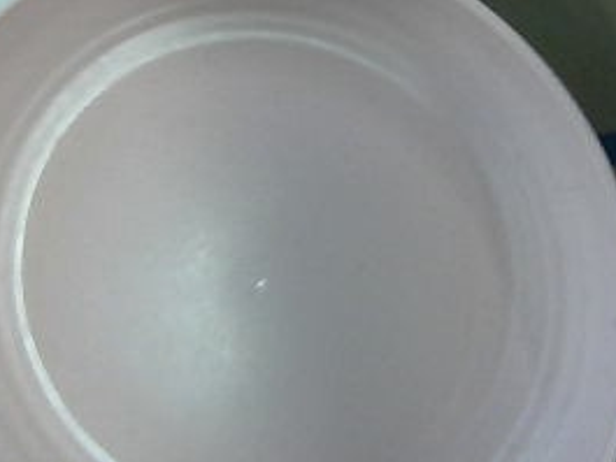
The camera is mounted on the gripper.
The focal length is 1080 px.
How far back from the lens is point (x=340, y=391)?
The camera is 0.328 m from point (x=340, y=391).
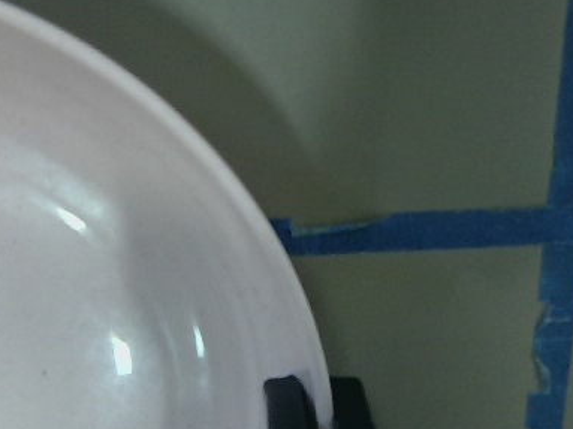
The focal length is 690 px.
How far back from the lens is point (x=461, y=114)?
The camera is 0.167 m from point (x=461, y=114).
